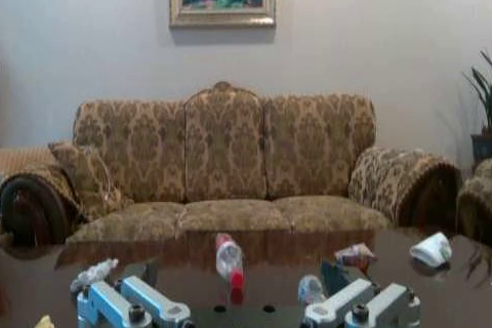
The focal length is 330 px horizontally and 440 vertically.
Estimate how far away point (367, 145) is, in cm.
222.5
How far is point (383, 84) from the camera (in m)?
2.55
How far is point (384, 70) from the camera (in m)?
2.55
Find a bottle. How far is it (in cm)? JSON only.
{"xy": [233, 259], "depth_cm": 86.7}
